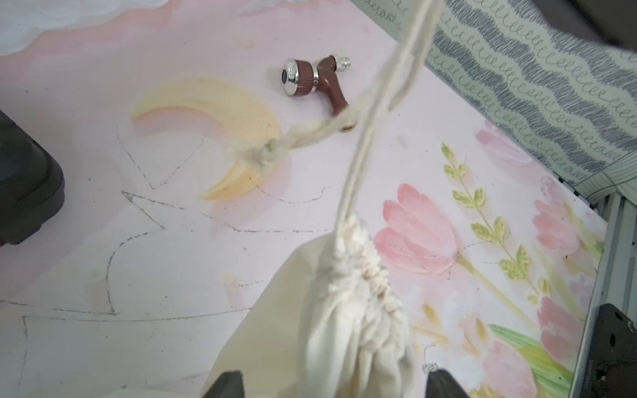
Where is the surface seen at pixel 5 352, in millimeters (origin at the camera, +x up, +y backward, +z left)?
(-98, -236, 213)

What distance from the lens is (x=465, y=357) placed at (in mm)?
318

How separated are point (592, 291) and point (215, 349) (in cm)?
44.8

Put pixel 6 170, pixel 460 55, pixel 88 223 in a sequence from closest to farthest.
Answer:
1. pixel 6 170
2. pixel 88 223
3. pixel 460 55

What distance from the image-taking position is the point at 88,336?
0.25m

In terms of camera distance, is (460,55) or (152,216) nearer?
(152,216)

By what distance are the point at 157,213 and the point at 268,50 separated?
254 mm

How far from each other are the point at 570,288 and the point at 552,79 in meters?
0.29

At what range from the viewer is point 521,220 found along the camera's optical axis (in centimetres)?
42.8

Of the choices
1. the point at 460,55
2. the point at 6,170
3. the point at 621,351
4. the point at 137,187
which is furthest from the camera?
the point at 460,55

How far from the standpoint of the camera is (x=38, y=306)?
253 mm

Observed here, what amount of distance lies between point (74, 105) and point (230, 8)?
235 mm

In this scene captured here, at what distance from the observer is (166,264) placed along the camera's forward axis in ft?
0.95

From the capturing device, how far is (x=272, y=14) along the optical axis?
0.48 meters

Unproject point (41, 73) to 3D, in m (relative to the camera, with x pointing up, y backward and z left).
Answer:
(0.115, -0.342, 0.272)

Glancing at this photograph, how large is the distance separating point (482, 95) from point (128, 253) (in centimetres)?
57.4

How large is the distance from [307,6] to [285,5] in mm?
34

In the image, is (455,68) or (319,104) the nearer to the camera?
(319,104)

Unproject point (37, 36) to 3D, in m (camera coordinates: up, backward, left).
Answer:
(0.158, -0.361, 0.291)

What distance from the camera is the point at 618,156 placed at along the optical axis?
486mm

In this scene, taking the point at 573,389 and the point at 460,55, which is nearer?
the point at 573,389

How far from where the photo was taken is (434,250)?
36.7cm

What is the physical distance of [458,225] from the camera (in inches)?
15.50
